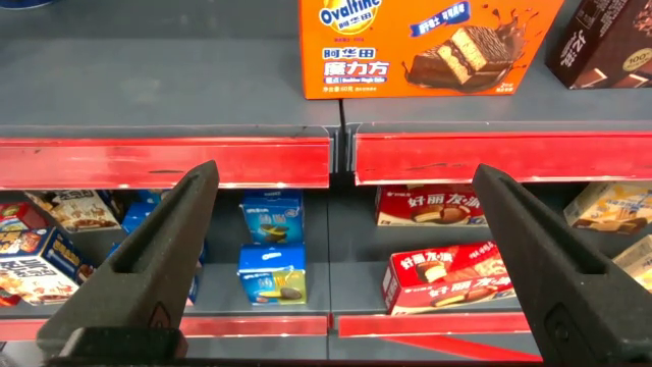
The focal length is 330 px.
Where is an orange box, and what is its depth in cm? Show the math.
Location: (388, 47)
Opposite edges: (302, 49), (537, 49)
Size in pixels = 537 − 302 = 235 px
Actual size ≈ 17.8 cm
Distance from the camera = focal length × actual size / size in pixels = 330 × 17.8 / 235 = 25.0 cm
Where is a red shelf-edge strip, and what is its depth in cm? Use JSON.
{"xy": [261, 162], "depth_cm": 26.0}
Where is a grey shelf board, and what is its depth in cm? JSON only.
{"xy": [127, 82], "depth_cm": 29.4}
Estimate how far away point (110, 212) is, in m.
0.627
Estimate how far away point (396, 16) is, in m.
0.228
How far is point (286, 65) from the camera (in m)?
0.311
